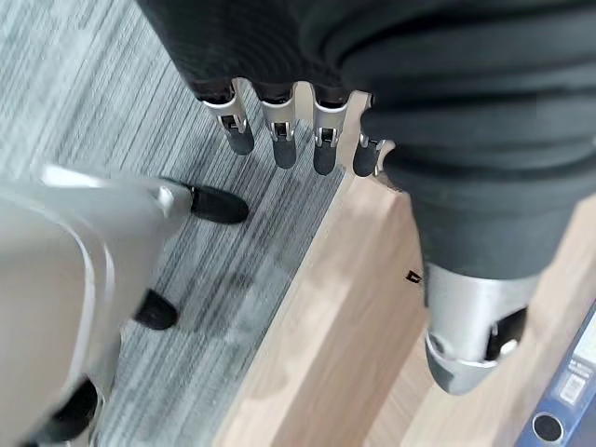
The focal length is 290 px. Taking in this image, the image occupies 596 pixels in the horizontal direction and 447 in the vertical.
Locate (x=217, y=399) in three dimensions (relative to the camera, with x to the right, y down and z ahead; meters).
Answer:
(-0.203, 0.374, 0.685)

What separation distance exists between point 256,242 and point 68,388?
428 mm

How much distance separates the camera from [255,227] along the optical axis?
2.028 ft

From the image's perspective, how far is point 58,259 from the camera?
0.186 m

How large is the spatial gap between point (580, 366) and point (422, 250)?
299 millimetres

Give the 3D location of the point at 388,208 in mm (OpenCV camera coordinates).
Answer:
(171, -64, 586)

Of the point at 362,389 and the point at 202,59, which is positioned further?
the point at 362,389

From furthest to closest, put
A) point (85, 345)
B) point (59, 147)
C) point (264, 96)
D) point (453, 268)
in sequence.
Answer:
point (59, 147) > point (85, 345) > point (264, 96) > point (453, 268)

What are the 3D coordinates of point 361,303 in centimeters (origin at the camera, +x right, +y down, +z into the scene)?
(12.6, 13.8, 63.2)

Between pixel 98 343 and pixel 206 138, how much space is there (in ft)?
1.415

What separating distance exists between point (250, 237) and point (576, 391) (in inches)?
20.86

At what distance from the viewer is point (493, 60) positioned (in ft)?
0.135

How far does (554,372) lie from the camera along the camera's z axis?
10.29 inches

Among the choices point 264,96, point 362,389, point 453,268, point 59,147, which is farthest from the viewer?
point 362,389

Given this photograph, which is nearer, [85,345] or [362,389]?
[85,345]

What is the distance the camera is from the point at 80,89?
0.523 m

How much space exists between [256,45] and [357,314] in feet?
2.030

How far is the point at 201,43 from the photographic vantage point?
6.9 cm

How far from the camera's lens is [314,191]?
628 mm

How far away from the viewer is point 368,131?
0.067 meters

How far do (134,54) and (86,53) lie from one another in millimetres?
82

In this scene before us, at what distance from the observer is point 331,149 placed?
17.0cm

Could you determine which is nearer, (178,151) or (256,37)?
(256,37)
